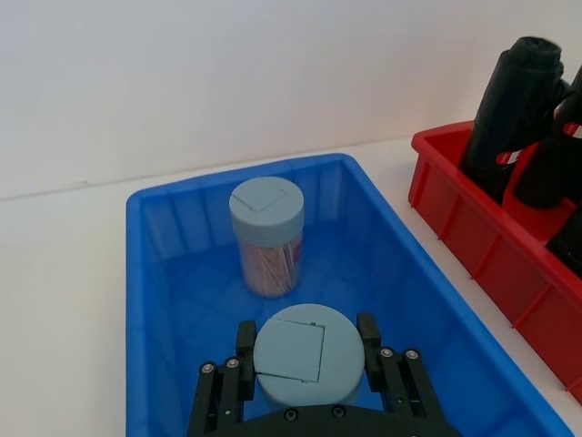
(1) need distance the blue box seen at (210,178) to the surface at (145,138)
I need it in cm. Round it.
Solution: About 13 cm.
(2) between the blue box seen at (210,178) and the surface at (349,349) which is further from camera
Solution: The blue box seen at (210,178) is further away.
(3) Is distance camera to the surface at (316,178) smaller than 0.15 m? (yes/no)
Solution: no
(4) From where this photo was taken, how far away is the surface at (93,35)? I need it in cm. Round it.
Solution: The surface at (93,35) sits about 28 cm away.
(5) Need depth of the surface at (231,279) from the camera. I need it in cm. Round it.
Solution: Around 28 cm.
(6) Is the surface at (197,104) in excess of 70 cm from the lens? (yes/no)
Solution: no
